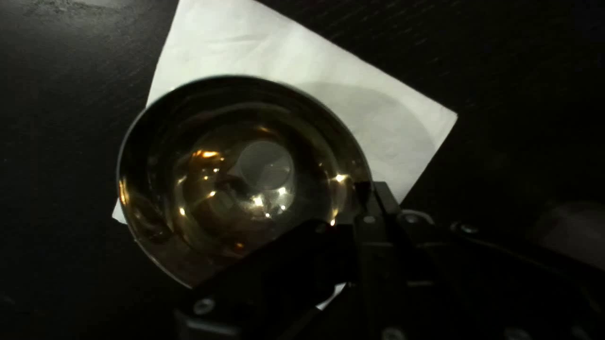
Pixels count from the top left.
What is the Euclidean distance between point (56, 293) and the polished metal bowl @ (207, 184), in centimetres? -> 18.0
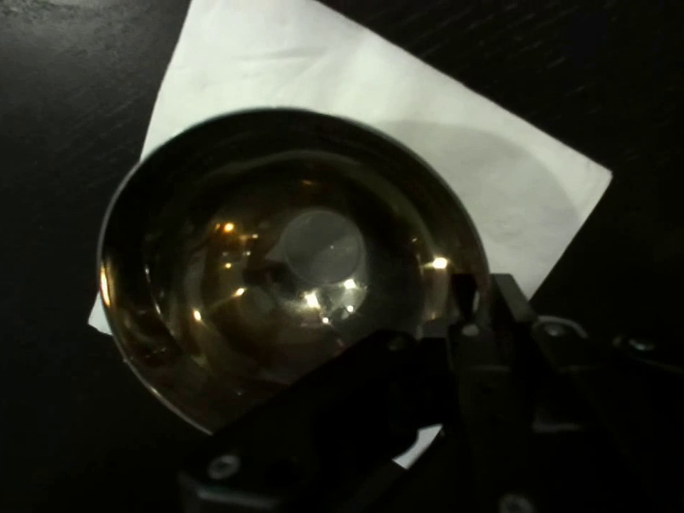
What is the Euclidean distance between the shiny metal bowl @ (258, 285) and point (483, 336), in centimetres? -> 9.5
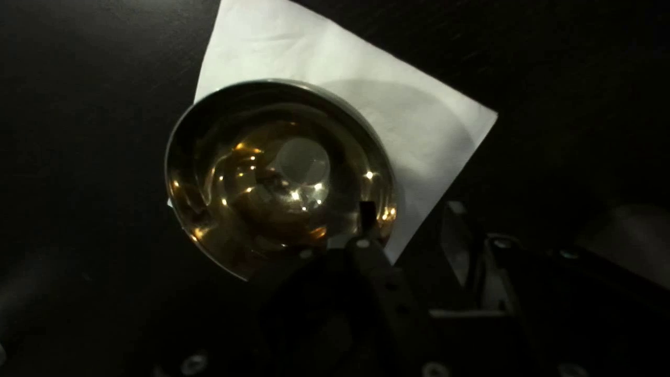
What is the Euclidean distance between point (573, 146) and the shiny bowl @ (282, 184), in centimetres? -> 16.7
